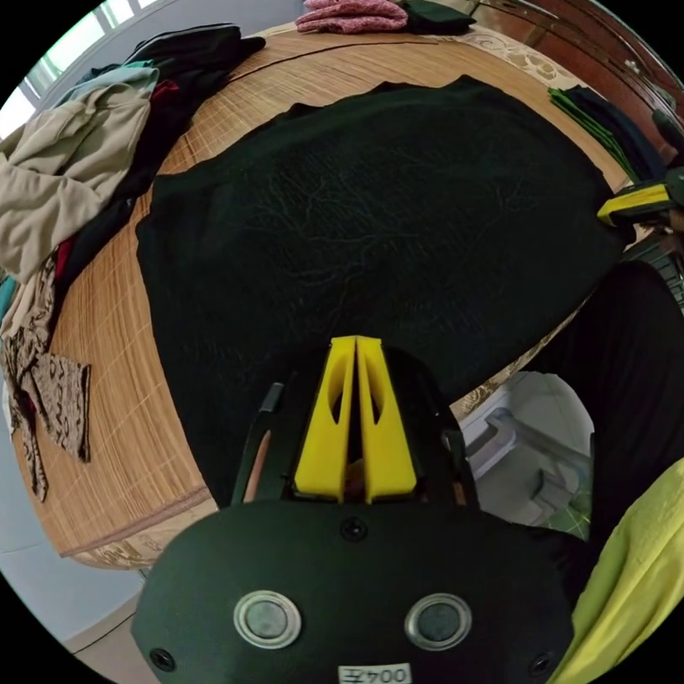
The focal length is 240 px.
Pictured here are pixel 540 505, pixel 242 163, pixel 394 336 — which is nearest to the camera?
pixel 394 336

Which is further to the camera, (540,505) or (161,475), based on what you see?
(540,505)

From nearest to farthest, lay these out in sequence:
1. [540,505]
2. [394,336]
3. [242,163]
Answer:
1. [394,336]
2. [242,163]
3. [540,505]

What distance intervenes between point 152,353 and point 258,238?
169 millimetres

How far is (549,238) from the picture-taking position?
170 mm

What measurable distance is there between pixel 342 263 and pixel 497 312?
130mm

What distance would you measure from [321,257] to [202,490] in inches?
9.36

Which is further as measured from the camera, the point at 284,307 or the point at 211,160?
the point at 211,160

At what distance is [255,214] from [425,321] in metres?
0.17

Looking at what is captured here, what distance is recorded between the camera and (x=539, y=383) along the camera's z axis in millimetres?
692

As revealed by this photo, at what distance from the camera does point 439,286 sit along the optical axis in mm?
170

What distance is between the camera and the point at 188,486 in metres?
0.18

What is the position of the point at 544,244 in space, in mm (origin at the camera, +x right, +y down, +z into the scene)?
(199, -98, 169)

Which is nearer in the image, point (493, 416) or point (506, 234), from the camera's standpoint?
point (506, 234)

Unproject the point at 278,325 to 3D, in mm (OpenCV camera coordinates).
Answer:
(-48, -13, 173)

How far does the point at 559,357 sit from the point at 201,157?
0.72m

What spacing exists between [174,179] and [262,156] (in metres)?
0.12

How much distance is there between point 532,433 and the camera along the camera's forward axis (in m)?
0.48

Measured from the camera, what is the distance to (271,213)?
0.608ft

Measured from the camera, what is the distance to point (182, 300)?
0.18 metres

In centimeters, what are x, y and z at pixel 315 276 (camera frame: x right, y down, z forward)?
(-2.0, -5.0, 17.6)

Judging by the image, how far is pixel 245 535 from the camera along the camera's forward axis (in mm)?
42

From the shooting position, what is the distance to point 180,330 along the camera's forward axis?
17.5 centimetres
